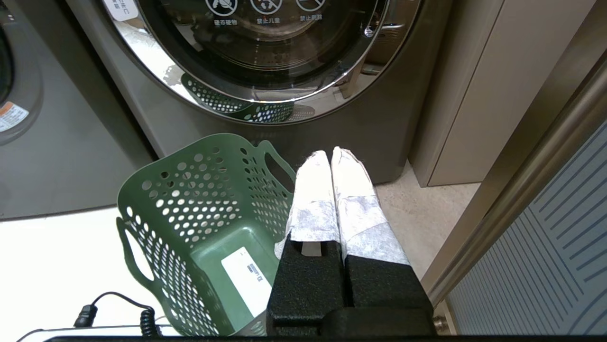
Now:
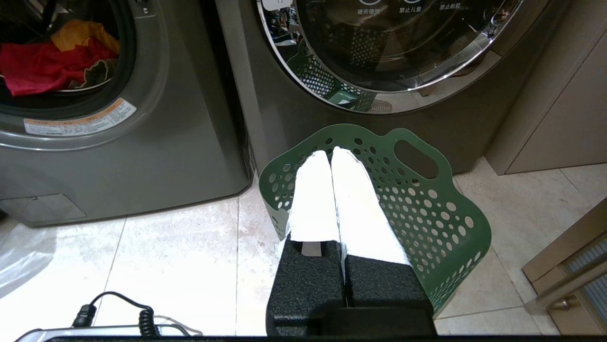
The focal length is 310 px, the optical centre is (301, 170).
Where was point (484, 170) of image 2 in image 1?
[408, 181]
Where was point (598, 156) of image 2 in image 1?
hidden
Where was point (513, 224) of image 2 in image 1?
[424, 238]
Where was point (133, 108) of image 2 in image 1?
[25, 112]
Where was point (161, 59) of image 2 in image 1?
[39, 65]
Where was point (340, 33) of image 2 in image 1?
[202, 44]
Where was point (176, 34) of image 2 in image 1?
[42, 42]
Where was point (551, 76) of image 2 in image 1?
[448, 89]
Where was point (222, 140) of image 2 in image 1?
[125, 145]
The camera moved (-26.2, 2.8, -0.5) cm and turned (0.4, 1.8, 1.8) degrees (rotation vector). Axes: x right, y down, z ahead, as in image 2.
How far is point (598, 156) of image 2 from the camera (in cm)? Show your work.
Same point in image 1: hidden, so can't triangulate
Estimated depth: about 87.3 cm
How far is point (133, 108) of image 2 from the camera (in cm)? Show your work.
Same point in image 1: (25, 112)
Lens distortion: small
With the camera's turn undone = (25, 112) rotated by (-0.4, -1.8, -1.8) degrees = (6, 122)
Disparity in x = 6 - 133 = -127 px
Pixels from centre = 6 - 301 = -295 px
Depth = (focal length * move right - pixels from centre * move ahead) / disparity = (310 * (-26.2) - (-295) * (-0.5)) / (-127) = (-8122 - 147.5) / (-127) = -8269.5 / (-127) = 65.1 cm
